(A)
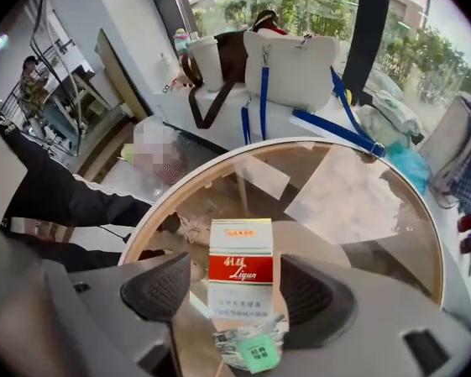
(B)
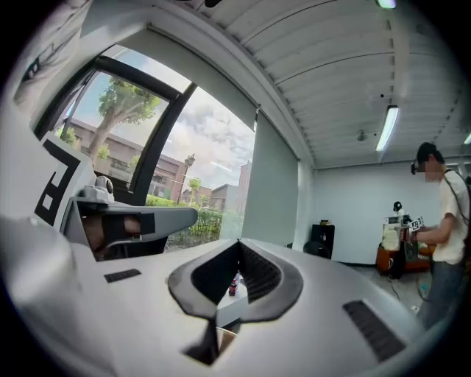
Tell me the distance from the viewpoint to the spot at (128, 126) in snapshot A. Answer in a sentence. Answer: From where the picture was taken, the spot at (128, 126) in snapshot A is about 44.4 inches away.
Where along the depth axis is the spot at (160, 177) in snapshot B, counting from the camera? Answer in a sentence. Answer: The distance between the lens and the spot at (160, 177) in snapshot B is 24.6 inches.
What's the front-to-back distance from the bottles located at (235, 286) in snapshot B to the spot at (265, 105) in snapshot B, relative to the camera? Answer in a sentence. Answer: The range offset of the spot at (265, 105) in snapshot B beyond the bottles located at (235, 286) in snapshot B is 26.4 inches.
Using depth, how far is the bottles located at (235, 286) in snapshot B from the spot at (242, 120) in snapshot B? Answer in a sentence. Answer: The 3D distance between the bottles located at (235, 286) in snapshot B and the spot at (242, 120) in snapshot B comes to 63.5 inches.
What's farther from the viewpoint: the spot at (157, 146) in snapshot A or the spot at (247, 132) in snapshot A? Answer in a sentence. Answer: Of the spot at (157, 146) in snapshot A and the spot at (247, 132) in snapshot A, the one farther from the camera is the spot at (157, 146) in snapshot A.
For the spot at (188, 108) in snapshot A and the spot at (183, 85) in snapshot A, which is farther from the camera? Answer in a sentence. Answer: Of the pair the spot at (188, 108) in snapshot A and the spot at (183, 85) in snapshot A, the one farther out is the spot at (188, 108) in snapshot A.
